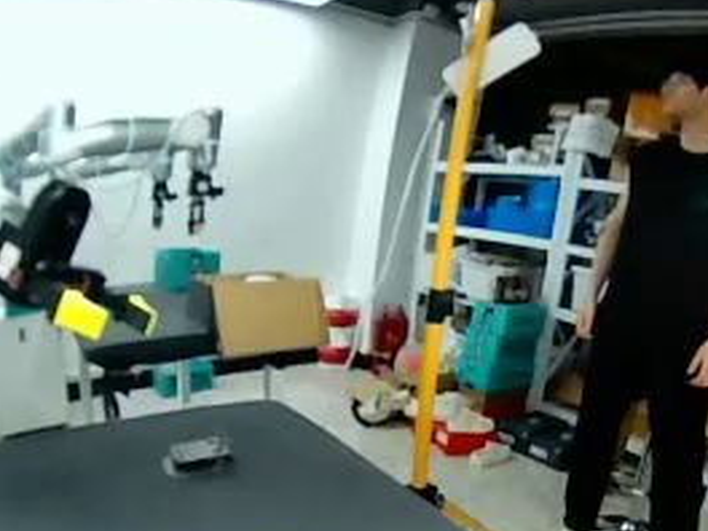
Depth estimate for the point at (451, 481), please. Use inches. 89.0 inches
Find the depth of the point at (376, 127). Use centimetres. 388.1 centimetres
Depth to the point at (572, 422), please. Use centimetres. 272.1 centimetres
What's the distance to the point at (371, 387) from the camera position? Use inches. 134.6 inches
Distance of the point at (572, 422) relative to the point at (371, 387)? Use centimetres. 126.1 centimetres
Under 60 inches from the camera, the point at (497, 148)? No
